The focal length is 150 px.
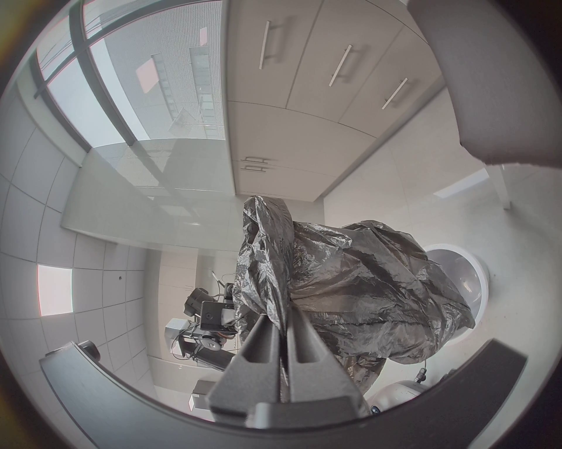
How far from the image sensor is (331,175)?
91.3 cm

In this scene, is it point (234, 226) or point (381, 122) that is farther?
point (234, 226)

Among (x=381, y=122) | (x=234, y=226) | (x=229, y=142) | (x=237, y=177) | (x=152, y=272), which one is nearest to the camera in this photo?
(x=381, y=122)

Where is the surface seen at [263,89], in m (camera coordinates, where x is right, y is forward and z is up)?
(-0.063, 0.405, 0.462)

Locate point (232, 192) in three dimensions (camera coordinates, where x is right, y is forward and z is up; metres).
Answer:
(-0.397, 1.176, 0.267)

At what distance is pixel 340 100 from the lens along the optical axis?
0.431m

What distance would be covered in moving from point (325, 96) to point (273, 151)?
372mm

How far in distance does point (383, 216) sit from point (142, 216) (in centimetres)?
166.5

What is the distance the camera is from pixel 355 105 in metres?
0.440

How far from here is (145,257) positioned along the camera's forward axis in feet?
7.790

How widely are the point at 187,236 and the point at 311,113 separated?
109.1cm

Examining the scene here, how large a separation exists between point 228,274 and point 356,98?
3026mm

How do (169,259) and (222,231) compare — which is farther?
(169,259)

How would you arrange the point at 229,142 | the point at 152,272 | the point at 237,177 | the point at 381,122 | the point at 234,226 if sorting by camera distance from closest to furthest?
the point at 381,122 < the point at 229,142 < the point at 237,177 < the point at 234,226 < the point at 152,272

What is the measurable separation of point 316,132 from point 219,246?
94.3 centimetres

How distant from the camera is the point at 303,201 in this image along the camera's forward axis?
1297 millimetres

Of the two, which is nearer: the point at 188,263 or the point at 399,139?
the point at 399,139

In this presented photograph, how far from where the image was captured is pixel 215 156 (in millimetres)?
1220

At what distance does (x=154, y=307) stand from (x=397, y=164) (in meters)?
3.873

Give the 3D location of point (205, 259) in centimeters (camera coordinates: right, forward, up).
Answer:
(-148.7, 273.5, -66.4)

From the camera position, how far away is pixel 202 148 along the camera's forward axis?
1.210 meters

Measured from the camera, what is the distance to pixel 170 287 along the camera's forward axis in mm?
2265

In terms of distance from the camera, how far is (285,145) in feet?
2.238
